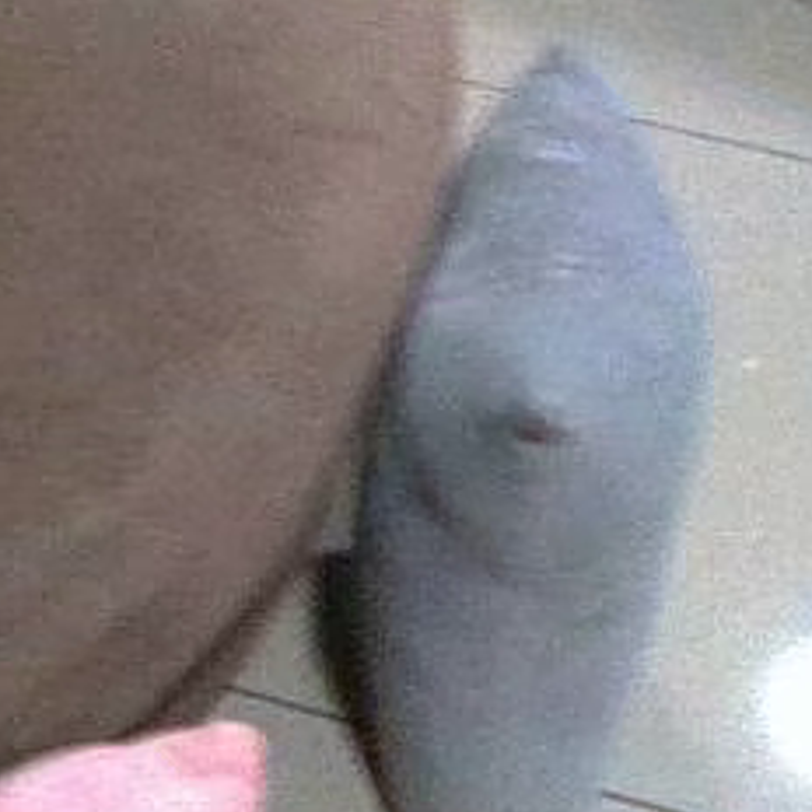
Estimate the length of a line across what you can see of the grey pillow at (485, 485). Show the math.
Actual span ~ 13.6 cm
Opposite edges: (364, 454), (672, 534)
Span in pixels = sqrt((672 - 364)**2 + (534 - 454)**2) = 318 px
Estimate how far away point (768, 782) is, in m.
0.81
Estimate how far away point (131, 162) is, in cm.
56.8
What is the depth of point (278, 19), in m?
0.64
